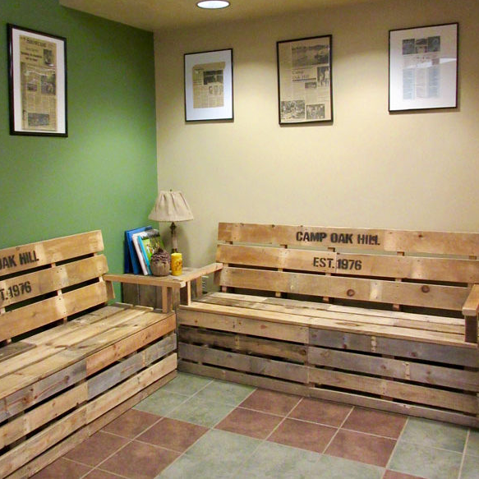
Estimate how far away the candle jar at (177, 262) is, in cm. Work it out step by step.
Edge pixels: (176, 251), (176, 276)
Actual size: about 16.8 cm
Apparent size = 276 - 251 = 25 px
Focal length: about 590 px
Distance = focal length * actual size / apparent size = 590 * 16.8 / 25 = 396.5 cm
